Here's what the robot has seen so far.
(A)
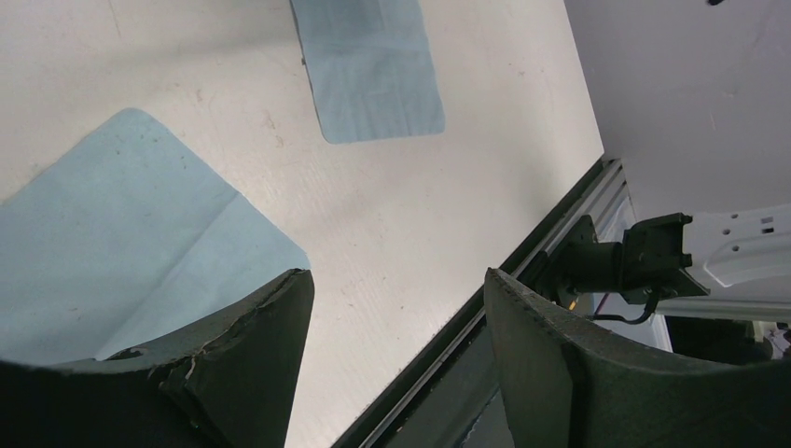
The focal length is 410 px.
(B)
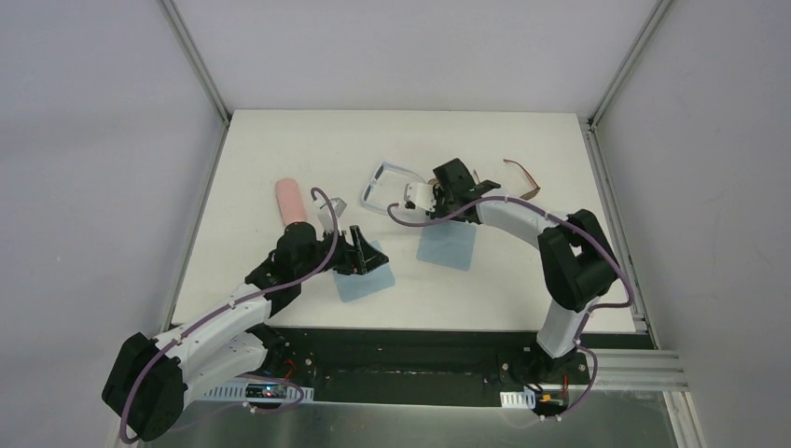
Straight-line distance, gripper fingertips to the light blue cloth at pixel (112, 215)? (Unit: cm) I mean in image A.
14.5
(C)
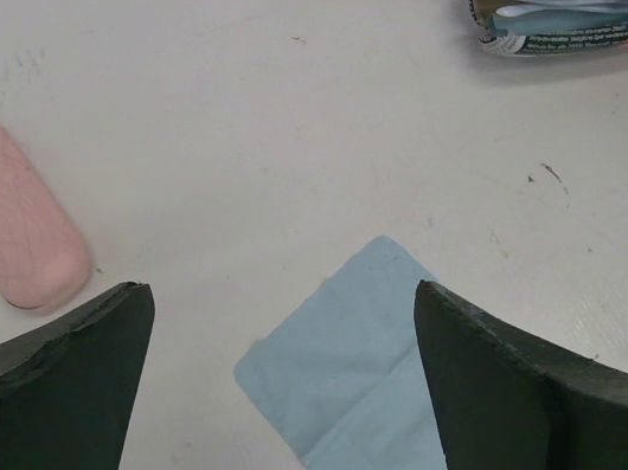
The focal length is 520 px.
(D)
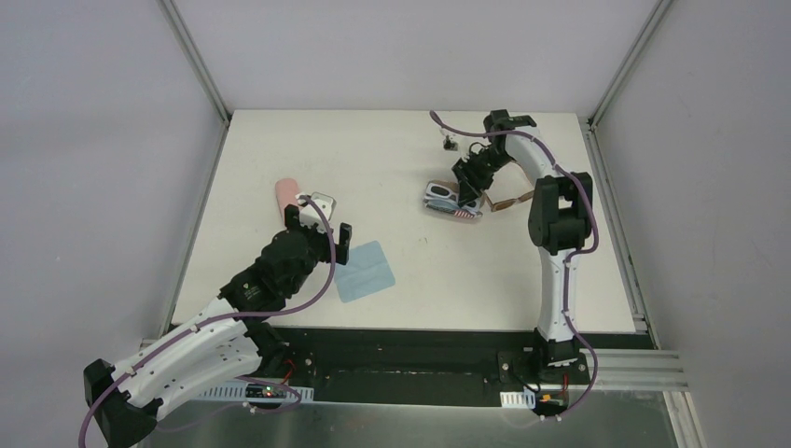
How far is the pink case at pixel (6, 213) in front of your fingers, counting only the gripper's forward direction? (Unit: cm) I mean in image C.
14.0
